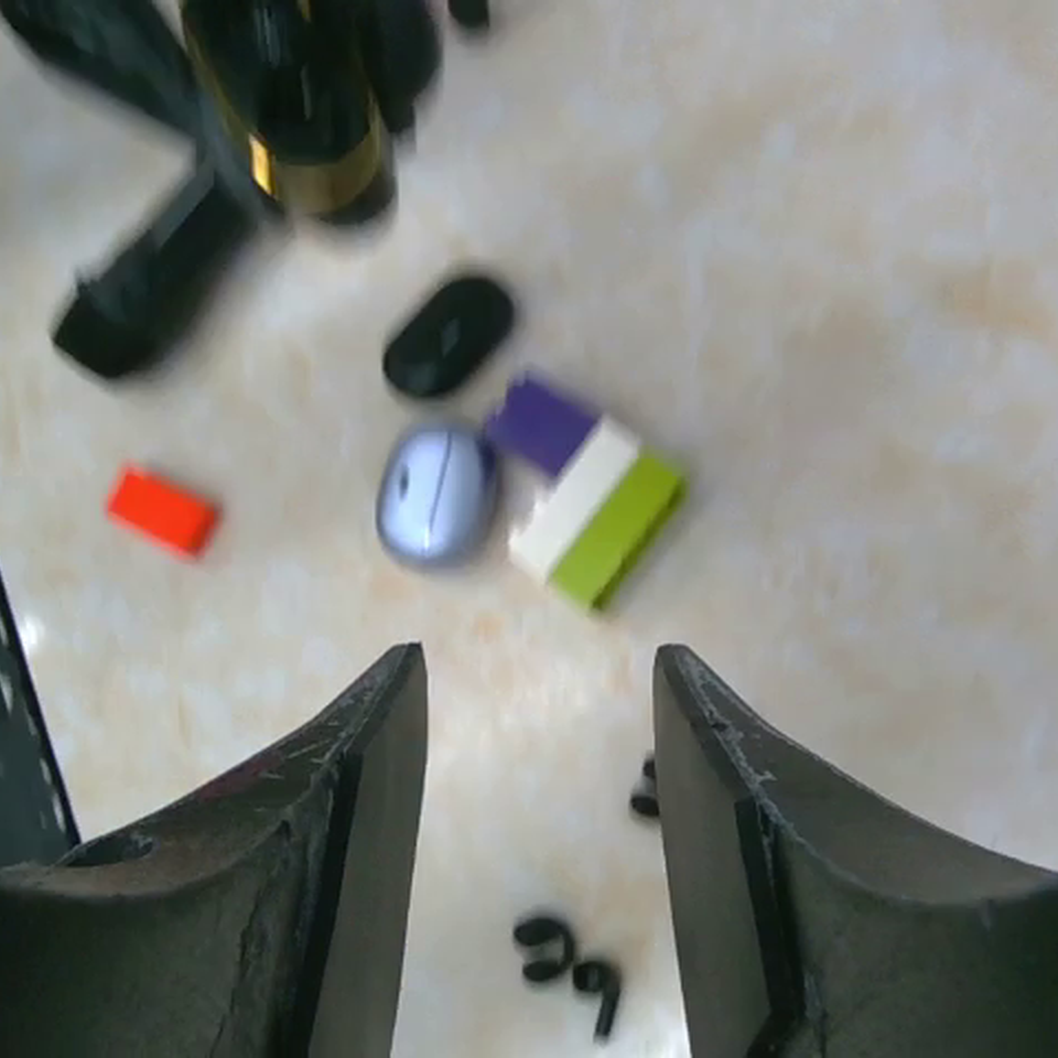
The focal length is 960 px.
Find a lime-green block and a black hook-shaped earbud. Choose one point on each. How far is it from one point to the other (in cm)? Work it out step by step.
Lime-green block: pixel (596, 563), depth ~ 36.4 cm
Black hook-shaped earbud: pixel (596, 975), depth ~ 36.1 cm
Gap in the image plane ~ 15.6 cm
Depth gap = 36.4 - 36.1 = 0.3 cm
Straight-line distance = sqrt(gap in the image plane**2 + depth gap**2) = sqrt(15.6**2 + 0.3**2) = 15.6 cm
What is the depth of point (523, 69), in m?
0.448
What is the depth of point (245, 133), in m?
0.161
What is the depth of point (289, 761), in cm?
9.7
